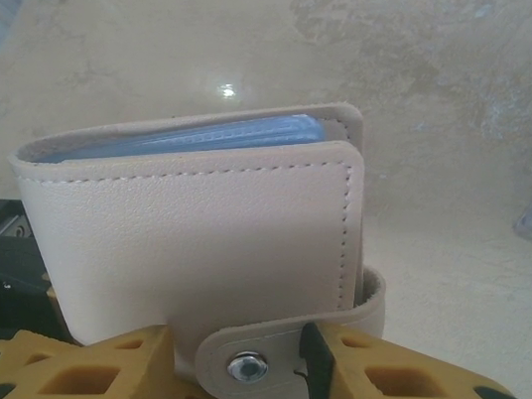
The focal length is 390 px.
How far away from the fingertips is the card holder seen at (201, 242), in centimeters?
3.1

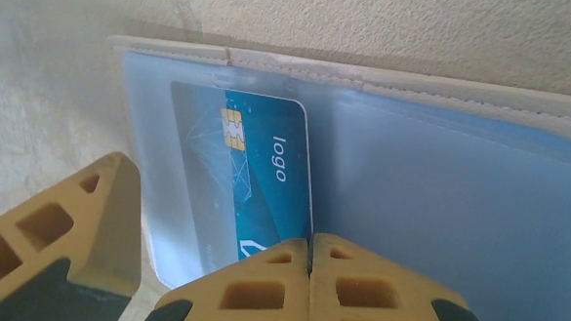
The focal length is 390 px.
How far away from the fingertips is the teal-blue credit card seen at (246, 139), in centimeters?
3.5

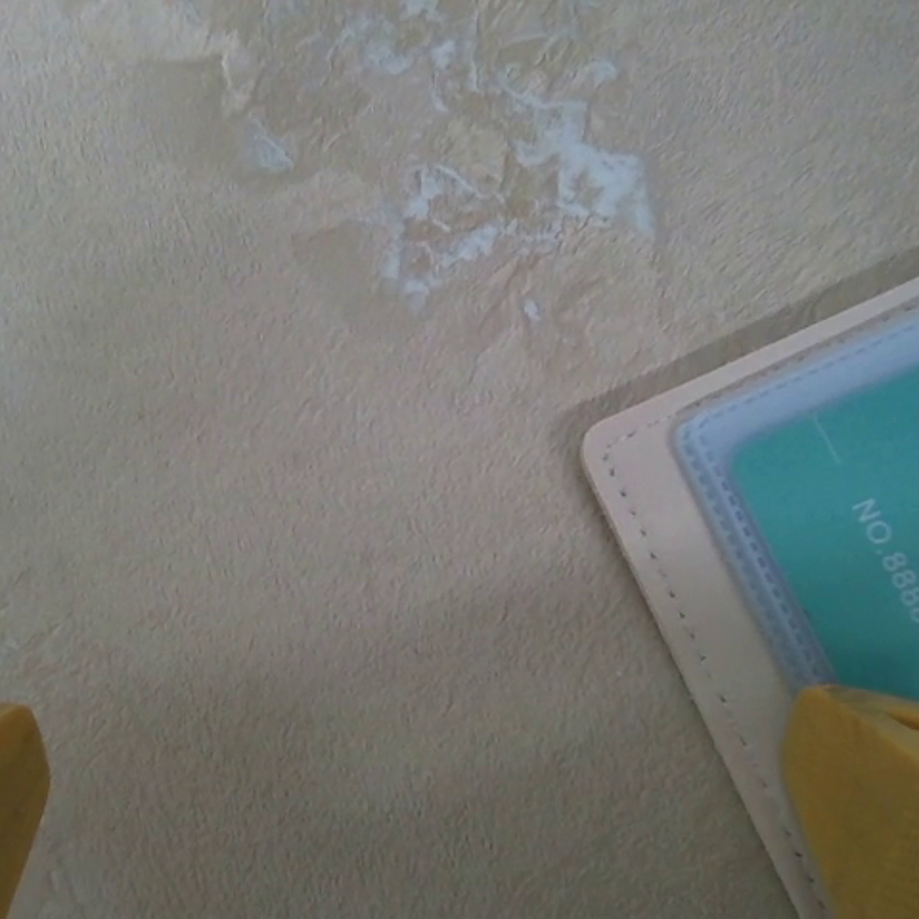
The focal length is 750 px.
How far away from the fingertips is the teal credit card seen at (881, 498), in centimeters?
6.7

